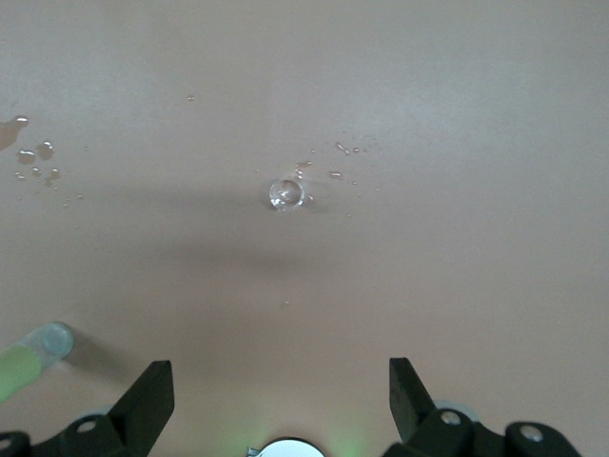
**How far apart are the surface at x=211, y=430 and the surface at x=300, y=277 in real space, point to point? (Unit: centimeters) Number only.**
37.1

**Depth to the surface at x=300, y=277, please. (Unit: centimeters) Number only.**
64.1

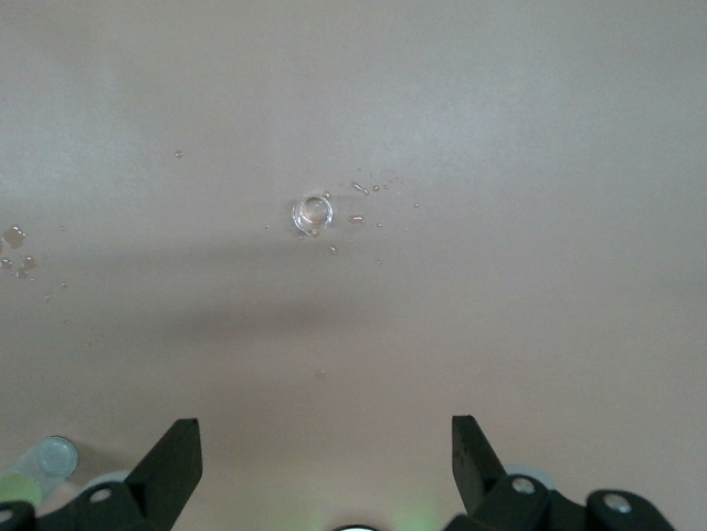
**How far apart are the surface at x=135, y=498 and the surface at x=370, y=498 in real space, point to point? (Unit: centimeters) Number only.**
67.7

**Depth to the surface at x=263, y=491, please. (Unit: centimeters) Number only.**
70.1

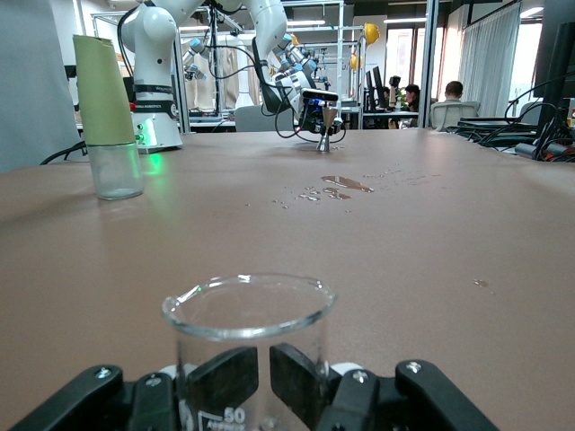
**How far apart are the surface at x=328, y=411 and the surface at x=435, y=385 in real space, point to point? (Unit: centimeters) Number only.**
3.0

**Depth to the surface at x=328, y=411, please. (Unit: centimeters) Number only.**
9.3

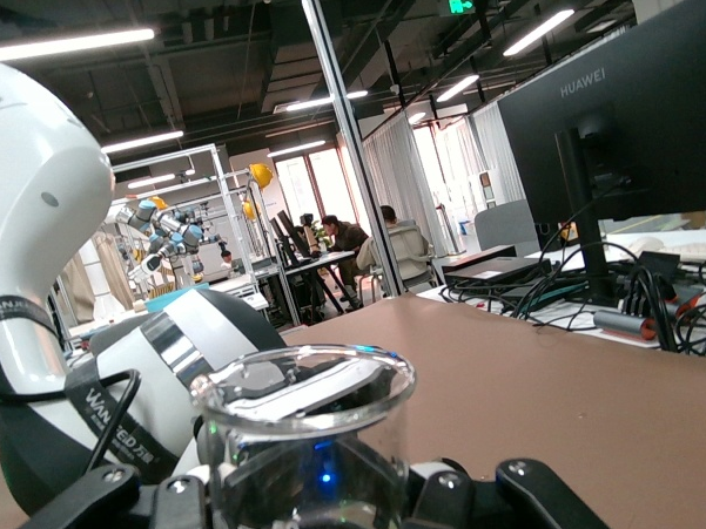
**How far apart are the surface at x=564, y=189 and the surface at x=183, y=415 in real space, point to point? (Unit: centimeters) Number only.**
93.2

**Depth to the surface at x=338, y=104, please. (Unit: centimeters) Number only.**
135.3

